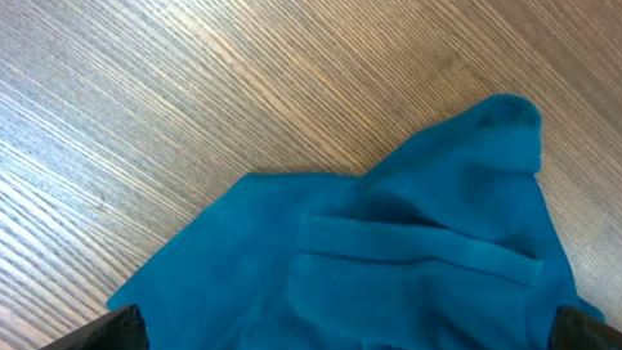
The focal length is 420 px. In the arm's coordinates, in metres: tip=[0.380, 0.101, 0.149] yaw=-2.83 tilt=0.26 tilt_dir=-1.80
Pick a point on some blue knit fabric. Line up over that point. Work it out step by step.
Blue knit fabric: pixel (348, 292)
Spot straight below the gripper: (314, 173)
Gap right in the picture: about 0.017 m
Gap up in the picture: about -0.062 m
Picture right, in the arm's axes = (cos(yaw), sin(yaw)) = (cos(-2.83), sin(-2.83)) = (-0.952, -0.307)
Picture up, in the arm's axes = (-sin(yaw), cos(yaw)) = (0.307, -0.952)
Move = gap right * picture right + gap up * picture up = 0.017 * (-0.952, -0.307) + (-0.062) * (0.307, -0.952) = (-0.035, 0.054) m
New position = tip + move = (0.380, 0.101) + (-0.035, 0.054) = (0.345, 0.155) m
Distance to move = sqrt((-0.035)^2 + 0.054^2) = 0.064 m
Lined up already (within 0.02 m)? 0.064 >= 0.02, so no
